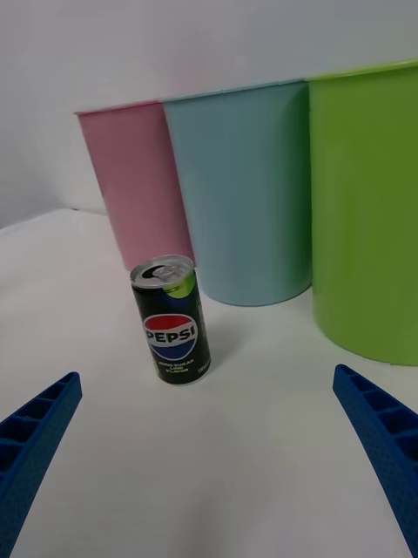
- distance camera to the spot at pixel [39, 354]: 37.1 cm
- the spot at pixel [35, 290] depth from viewpoint: 51.1 cm
- the can at pixel [172, 319] depth estimate: 26.6 cm
